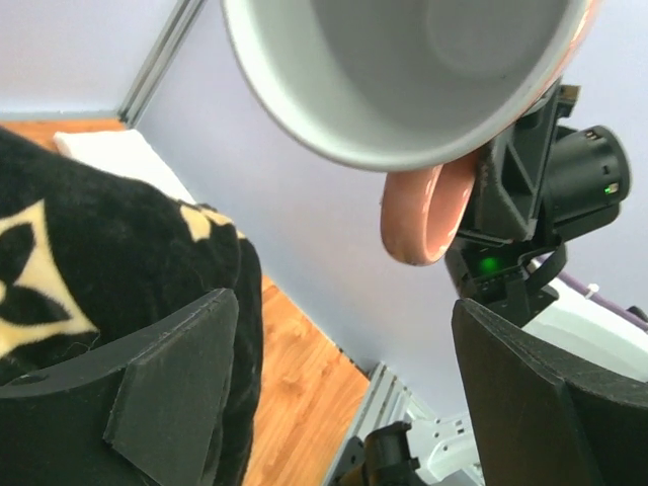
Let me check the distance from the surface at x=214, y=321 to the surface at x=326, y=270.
749 mm
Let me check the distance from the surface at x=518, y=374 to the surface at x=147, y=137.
977 mm
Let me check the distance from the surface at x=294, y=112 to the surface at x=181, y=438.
82 mm
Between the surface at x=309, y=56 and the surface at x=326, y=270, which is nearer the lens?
the surface at x=309, y=56
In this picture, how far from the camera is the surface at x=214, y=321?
127 mm
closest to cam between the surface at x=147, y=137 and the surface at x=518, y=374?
the surface at x=518, y=374
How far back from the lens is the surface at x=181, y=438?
104 mm
